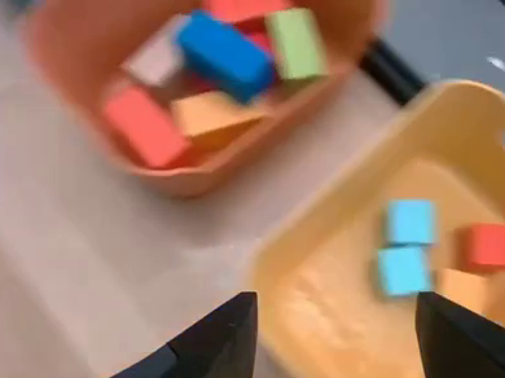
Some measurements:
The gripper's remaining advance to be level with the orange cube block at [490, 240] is 16 cm.
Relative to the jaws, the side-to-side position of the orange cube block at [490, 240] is 12 cm right.
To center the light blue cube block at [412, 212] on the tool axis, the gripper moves 7 cm right and 3 cm down.
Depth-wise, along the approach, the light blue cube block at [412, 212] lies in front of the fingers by 17 cm.
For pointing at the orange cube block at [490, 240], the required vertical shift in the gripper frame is down.
